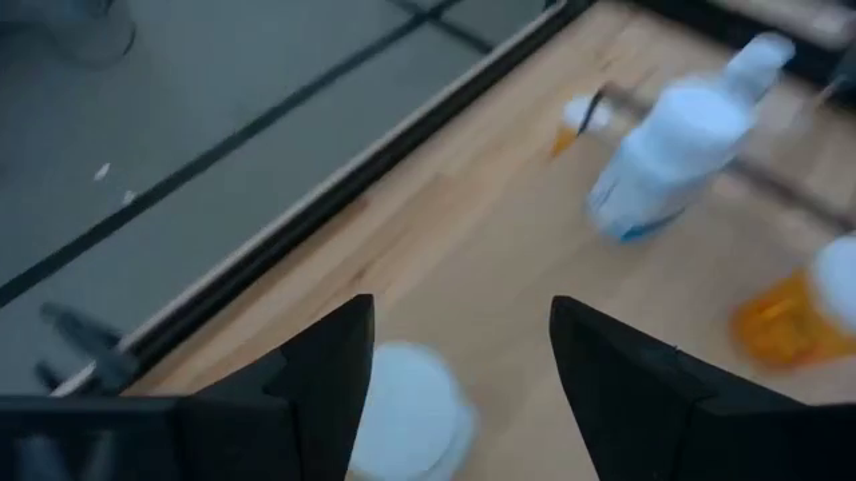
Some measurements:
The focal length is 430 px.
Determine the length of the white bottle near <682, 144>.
8.8 centimeters

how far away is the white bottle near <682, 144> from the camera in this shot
19.1 centimeters

